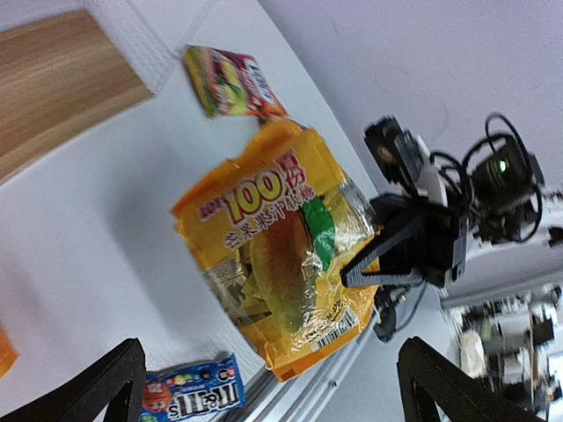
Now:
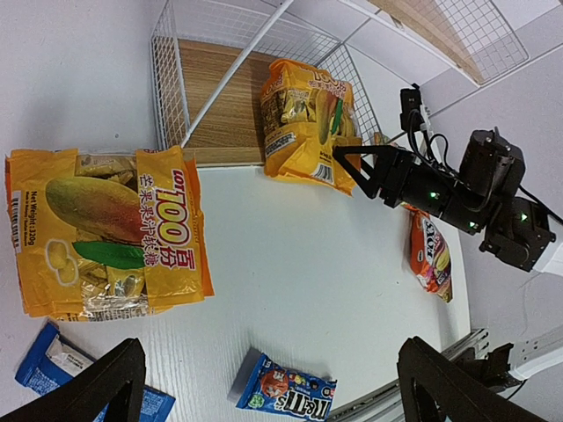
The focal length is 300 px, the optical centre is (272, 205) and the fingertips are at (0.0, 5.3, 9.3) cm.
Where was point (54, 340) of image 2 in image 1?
out of view
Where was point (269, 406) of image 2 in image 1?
[165, 420]
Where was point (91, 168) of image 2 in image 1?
out of view
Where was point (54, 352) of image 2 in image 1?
out of view
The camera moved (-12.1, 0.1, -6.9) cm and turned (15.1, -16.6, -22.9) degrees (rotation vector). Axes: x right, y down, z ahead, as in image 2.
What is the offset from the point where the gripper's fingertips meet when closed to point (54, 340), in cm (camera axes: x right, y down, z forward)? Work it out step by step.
Same point in image 1: out of view, so can't triangulate
Depth by eye: about 18.9 cm
Right of the camera: about -18.4 cm
Down from the camera: about 11.4 cm
Offset = (right, down, depth) - fingertips = (-18.4, 11.4, 18.9) - (0.0, 5.3, 9.3) = (-18.4, 6.1, 9.6) cm
Between the fingers? no
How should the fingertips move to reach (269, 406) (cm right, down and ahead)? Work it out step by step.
Same point in image 1: (165, 420)
Lens distortion: too large to triangulate
Depth by eye: about 26.6 cm
Right of the camera: about -0.4 cm
Down from the camera: about 21.0 cm
Offset = (right, down, depth) - fingertips = (-0.4, 21.0, 26.6) - (0.0, 5.3, 9.3) = (-0.4, 15.7, 17.3) cm
Between the fingers? no
